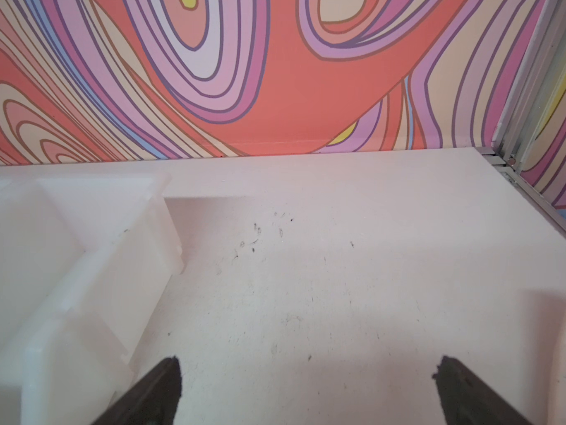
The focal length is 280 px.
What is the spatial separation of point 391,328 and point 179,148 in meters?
0.41

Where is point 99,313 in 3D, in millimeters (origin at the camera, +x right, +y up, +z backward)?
(-99, -52, -161)

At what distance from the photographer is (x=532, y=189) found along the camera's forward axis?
367mm

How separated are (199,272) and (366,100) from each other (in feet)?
1.05

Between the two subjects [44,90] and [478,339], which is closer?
[478,339]

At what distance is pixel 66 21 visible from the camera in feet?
1.28

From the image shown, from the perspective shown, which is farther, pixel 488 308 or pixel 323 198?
pixel 323 198

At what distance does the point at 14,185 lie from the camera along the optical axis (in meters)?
0.24

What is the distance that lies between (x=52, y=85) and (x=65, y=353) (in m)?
0.45

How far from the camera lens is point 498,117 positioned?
0.40 m

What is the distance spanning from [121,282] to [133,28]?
353mm

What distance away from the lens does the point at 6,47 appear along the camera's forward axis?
41.6cm

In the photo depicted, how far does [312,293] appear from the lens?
0.758 ft

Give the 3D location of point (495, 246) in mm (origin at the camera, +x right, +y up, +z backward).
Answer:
(202, -30, -247)

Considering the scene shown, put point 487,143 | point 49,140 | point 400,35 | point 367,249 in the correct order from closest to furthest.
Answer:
point 367,249 < point 400,35 < point 487,143 < point 49,140

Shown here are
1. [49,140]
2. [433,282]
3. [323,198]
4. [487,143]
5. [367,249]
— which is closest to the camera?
[433,282]

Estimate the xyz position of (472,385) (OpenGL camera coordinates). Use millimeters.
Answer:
(53, -45, -73)

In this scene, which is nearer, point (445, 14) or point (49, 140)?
point (445, 14)

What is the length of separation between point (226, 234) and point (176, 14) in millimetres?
282

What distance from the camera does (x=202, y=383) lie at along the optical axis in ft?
0.62

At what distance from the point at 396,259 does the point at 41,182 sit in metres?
0.31

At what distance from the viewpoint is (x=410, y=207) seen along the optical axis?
303 millimetres

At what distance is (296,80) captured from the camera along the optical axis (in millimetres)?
401
